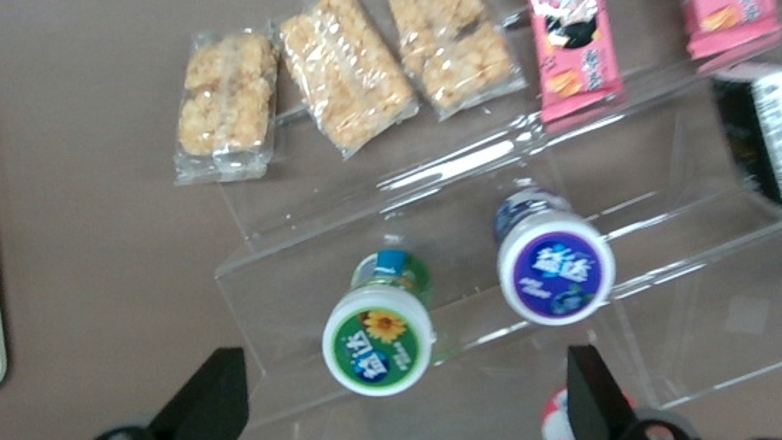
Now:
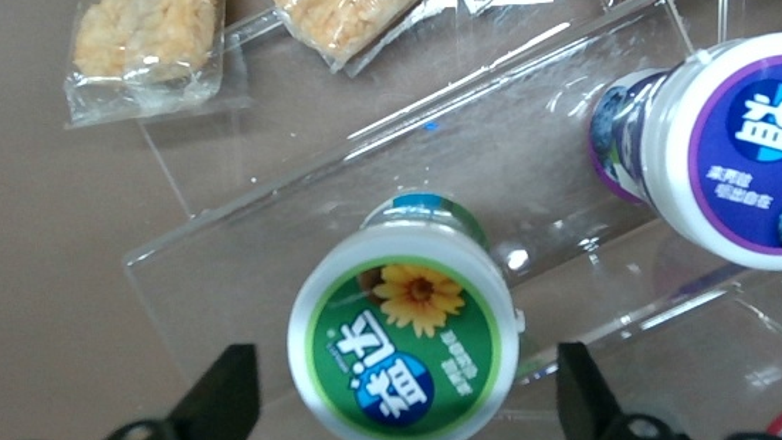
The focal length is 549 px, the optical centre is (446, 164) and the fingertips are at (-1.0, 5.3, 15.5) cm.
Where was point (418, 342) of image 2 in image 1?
[383, 345]
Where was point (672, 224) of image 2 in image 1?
[505, 299]
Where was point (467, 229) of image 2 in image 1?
[417, 280]
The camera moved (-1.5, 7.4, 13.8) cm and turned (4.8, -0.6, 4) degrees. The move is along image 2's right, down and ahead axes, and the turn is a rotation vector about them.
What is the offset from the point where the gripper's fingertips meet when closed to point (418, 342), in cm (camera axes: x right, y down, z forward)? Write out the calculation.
Same point in image 1: (383, 345)
Lens distortion: small
With the camera's turn undone = (383, 345) rotated by (-4.8, 0.6, -4) degrees = (402, 401)
Parallax in y = 401 - 342 = 59 px
Pixels from centre = 401 - 164 = 237 px
Depth = (focal length * move down - pixels from centre * move ahead) / parallax = (549 * 7.4 - 237 * 13.8) / 59 = (4062.6 - 3270.6) / 59 = 792 / 59 = 13.4 cm
Right of the camera = (x - centre x) * depth / focal length = (418 - 446) * 13.4 / 549 = -0.7 cm
Down from the camera = (y - centre y) * depth / focal length = (342 - 164) * 13.4 / 549 = 4.3 cm
From the fingertips = (right, down, depth) - fingertips = (-0.7, 4.3, 13.4) - (-1.0, 5.3, 15.5) = (0.3, -1.0, -2.1) cm
Is that point where the fingertips would close? maybe
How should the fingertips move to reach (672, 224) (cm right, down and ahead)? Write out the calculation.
Same point in image 1: (505, 299)
Lens distortion: small
With the camera's turn undone = (505, 299) rotated by (-4.8, 0.6, -4) degrees = (523, 344)
Parallax in x = 523 - 672 = -149 px
Pixels from centre = 523 - 446 = 77 px
Depth = (focal length * move right - pixels from centre * move ahead) / parallax = (549 * (-1.5) - 77 * 13.8) / (-149) = (-823.5 - 1062.6) / (-149) = -1886.1 / (-149) = 12.7 cm
Right of the camera = (x - centre x) * depth / focal length = (672 - 446) * 12.7 / 549 = 5.2 cm
Down from the camera = (y - centre y) * depth / focal length = (224 - 164) * 12.7 / 549 = 1.4 cm
From the fingertips = (right, down, depth) - fingertips = (5.2, 1.4, 12.7) - (-1.0, 5.3, 15.5) = (6.2, -3.9, -2.8) cm
Is that point where the fingertips would close? no
